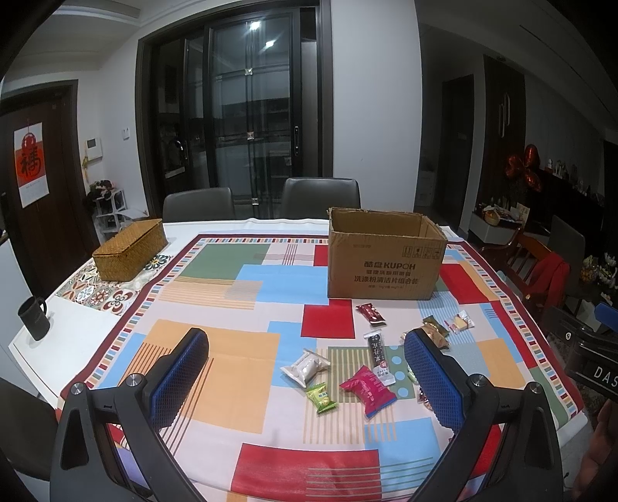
Q1. Hey, which is nearer the camera, the spot at pixel (467, 143) or the spot at pixel (373, 255)?
A1. the spot at pixel (373, 255)

Q2. Estimate depth: the spot at pixel (284, 103).
A2. 135.2 centimeters

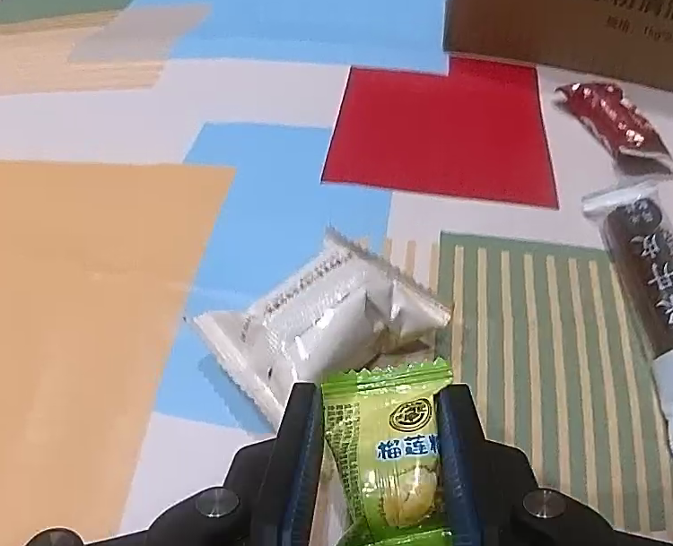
Q3. Hey, which is nearer the camera, the spot at pixel (241, 278) or the spot at pixel (450, 76)?
A3. the spot at pixel (241, 278)

Q4. Estimate depth: the spot at pixel (256, 56).
A4. 27.7 centimeters

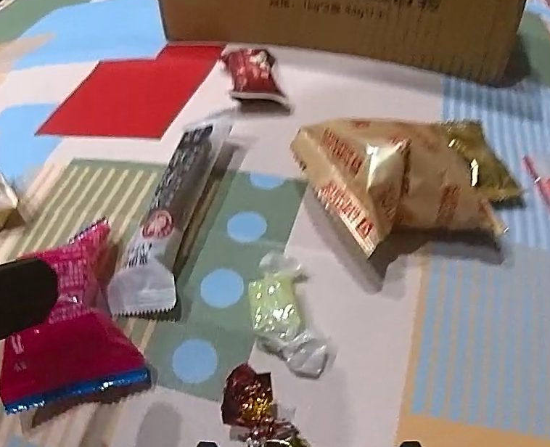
Q5. Hey, which is nearer the camera, the spot at pixel (97, 174) or the spot at pixel (157, 401)?
A5. the spot at pixel (157, 401)

Q6. Estimate depth: the spot at pixel (129, 289).
A6. 16.4 centimeters

